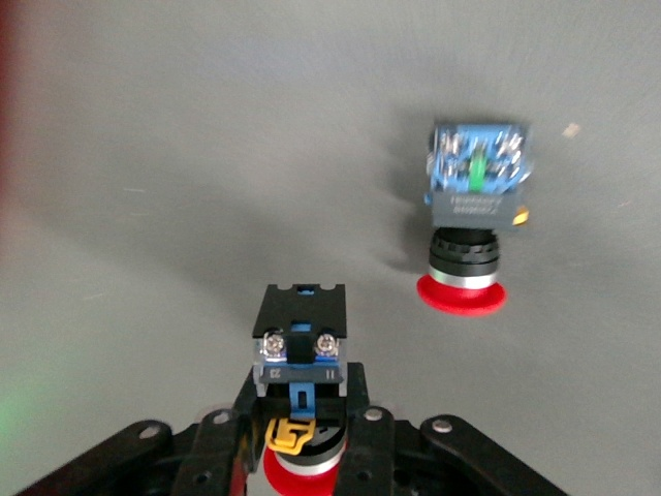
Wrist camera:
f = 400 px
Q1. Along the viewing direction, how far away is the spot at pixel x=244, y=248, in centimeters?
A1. 21.4 centimeters

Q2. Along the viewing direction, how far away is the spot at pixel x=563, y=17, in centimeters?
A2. 14.4 centimeters

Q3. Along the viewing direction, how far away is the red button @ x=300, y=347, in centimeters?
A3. 12.3 centimeters

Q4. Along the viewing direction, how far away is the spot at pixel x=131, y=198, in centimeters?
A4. 21.4 centimeters

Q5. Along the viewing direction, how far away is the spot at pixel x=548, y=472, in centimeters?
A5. 24.2 centimeters

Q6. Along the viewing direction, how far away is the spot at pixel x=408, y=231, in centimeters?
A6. 19.2 centimeters

